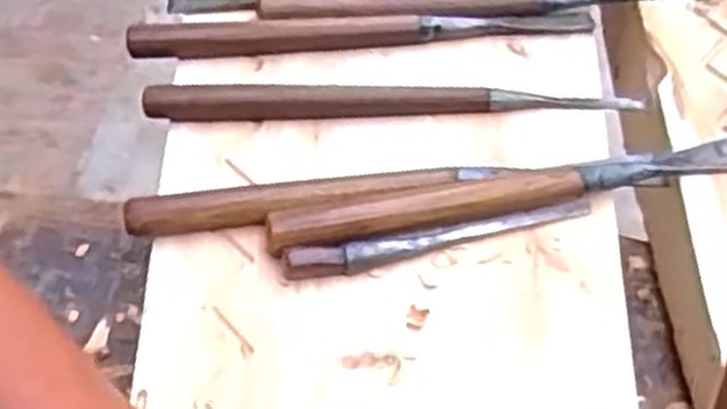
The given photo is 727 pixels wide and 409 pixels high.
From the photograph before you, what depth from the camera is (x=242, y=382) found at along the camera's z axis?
0.386 meters

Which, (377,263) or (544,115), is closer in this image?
(377,263)

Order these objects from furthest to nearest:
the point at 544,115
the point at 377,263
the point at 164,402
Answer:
the point at 544,115
the point at 377,263
the point at 164,402

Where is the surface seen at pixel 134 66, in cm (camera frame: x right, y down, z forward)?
(-31.8, -19.2, 131.8)

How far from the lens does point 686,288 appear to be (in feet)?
1.454

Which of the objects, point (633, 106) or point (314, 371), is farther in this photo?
point (633, 106)

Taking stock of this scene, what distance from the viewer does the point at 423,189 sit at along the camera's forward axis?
42.7 cm

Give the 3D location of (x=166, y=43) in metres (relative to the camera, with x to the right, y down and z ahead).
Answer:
(-0.101, -0.083, 0.488)

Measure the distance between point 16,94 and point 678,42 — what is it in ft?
3.521

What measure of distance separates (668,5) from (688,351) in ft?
0.671

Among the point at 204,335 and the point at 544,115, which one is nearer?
the point at 204,335

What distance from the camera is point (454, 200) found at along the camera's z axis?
42.4 centimetres

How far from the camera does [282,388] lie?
1.260 ft

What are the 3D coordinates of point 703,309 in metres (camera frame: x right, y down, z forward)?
(0.161, 0.050, 0.433)

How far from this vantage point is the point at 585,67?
524 millimetres

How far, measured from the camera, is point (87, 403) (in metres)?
0.319

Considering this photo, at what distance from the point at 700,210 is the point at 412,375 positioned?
169mm

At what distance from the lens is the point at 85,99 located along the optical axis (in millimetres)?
1298

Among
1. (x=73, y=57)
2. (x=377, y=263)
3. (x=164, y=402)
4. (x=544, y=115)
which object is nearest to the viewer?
(x=164, y=402)

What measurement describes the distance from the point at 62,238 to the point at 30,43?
0.973 meters

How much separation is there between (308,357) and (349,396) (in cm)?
2.6

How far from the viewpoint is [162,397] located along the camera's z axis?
1.240ft

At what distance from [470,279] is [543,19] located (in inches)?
7.14
